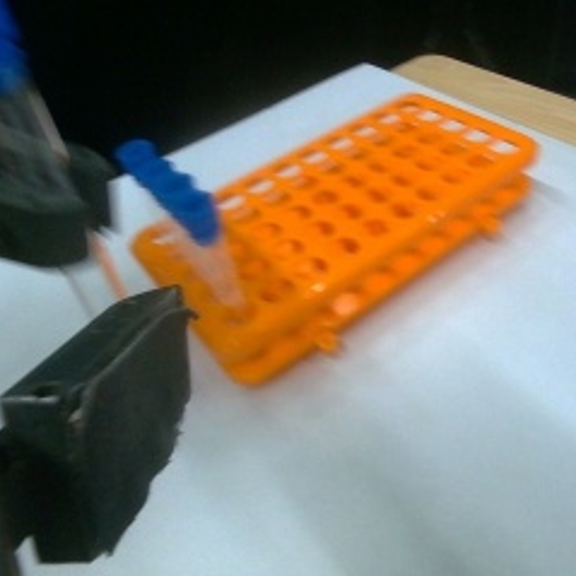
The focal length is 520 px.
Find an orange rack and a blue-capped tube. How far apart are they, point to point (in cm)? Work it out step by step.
Orange rack: at (343, 220), depth ≈ 30.4 cm
Blue-capped tube: at (194, 232), depth ≈ 21.6 cm
Offset in the image plane ≈ 6.3 cm
Depth offset = 30.4 − 21.6 = 8.8 cm
Straight-line distance = √(offset in the image plane² + depth offset²) = √(6.3² + 8.8²) = 10.8 cm
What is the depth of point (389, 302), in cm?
31.9
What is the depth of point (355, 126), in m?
0.381
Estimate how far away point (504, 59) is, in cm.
144.0
